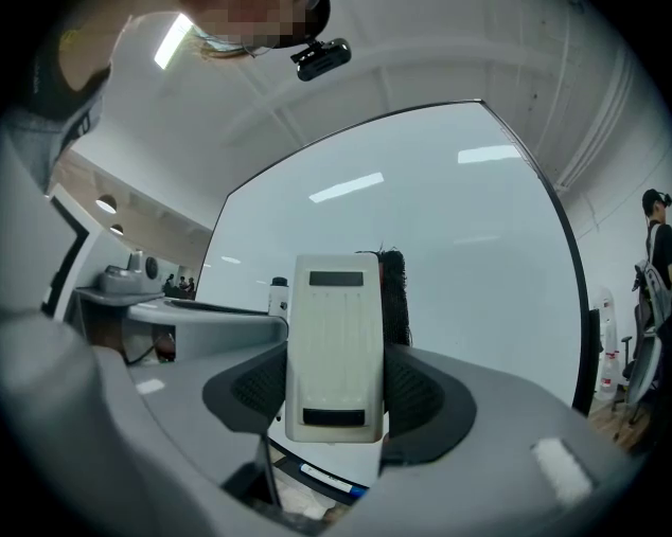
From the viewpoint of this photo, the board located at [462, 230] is 21.7 cm away.
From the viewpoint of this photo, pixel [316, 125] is 218.9 cm away.
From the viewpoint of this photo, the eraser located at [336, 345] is 8.0 cm away.
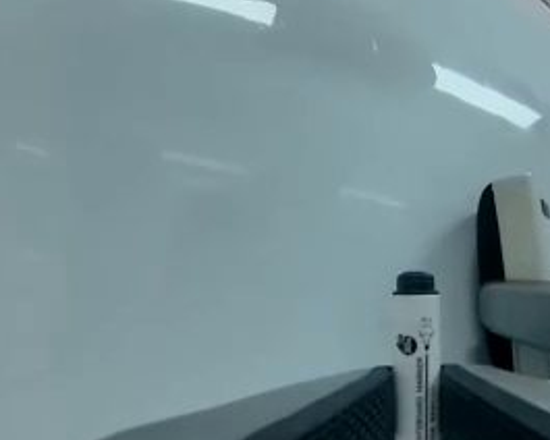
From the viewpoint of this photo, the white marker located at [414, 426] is 8.9 cm away.
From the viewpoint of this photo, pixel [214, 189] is 15.9 cm away.
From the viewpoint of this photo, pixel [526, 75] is 24.4 cm away.
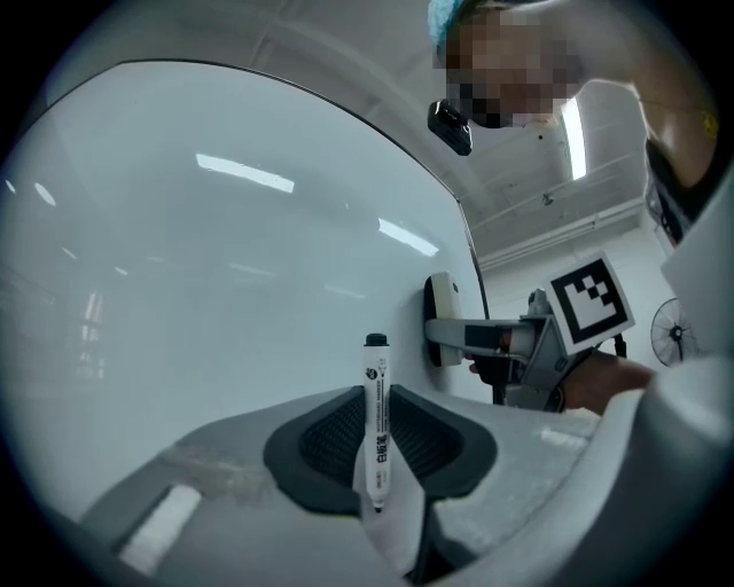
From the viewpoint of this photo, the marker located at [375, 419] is 9.4 cm away.
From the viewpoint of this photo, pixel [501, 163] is 185.1 cm away.
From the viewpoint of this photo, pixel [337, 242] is 18.6 cm away.
